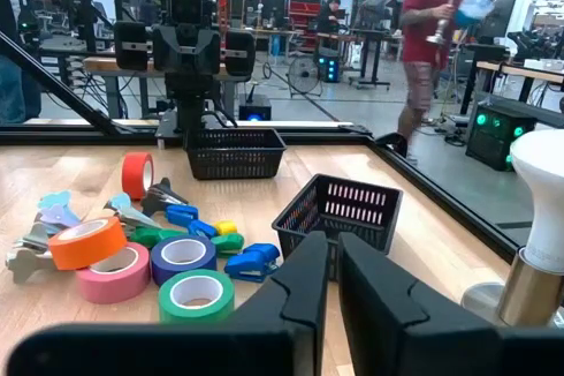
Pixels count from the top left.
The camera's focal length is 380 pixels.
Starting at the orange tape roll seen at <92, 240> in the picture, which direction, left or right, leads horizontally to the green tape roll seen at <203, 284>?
right
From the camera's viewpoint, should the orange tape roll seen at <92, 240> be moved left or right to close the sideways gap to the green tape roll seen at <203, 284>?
right
